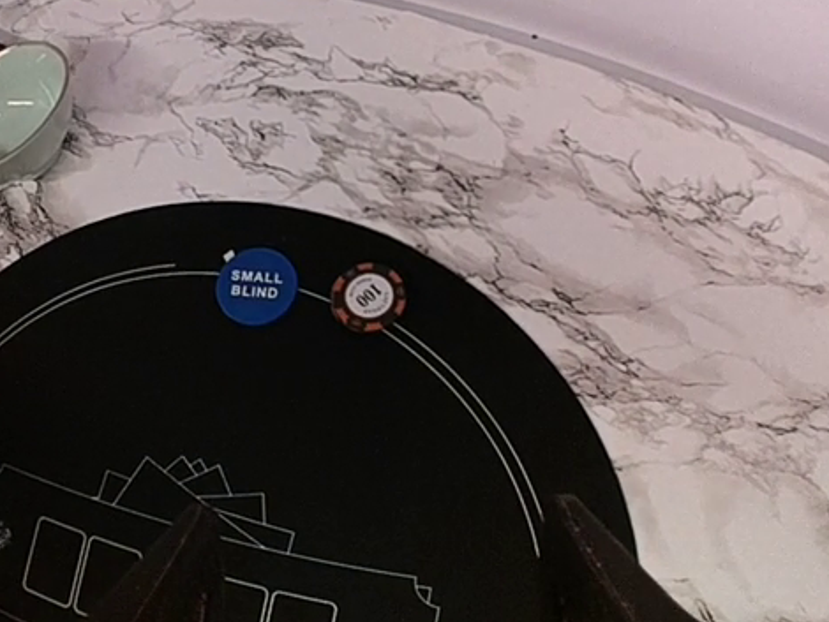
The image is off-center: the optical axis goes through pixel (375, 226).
**Can you work out the 3D position of the blue disc relative to the camera? Please use x right, y down, z forward and give the numbers in centimeters.**
[-6.8, 3.4, 34.9]

**Give me the signed offset of the chip from the camera along each of the axes x right, y down, z forward, in centimeters.**
[-0.4, 3.7, 33.2]

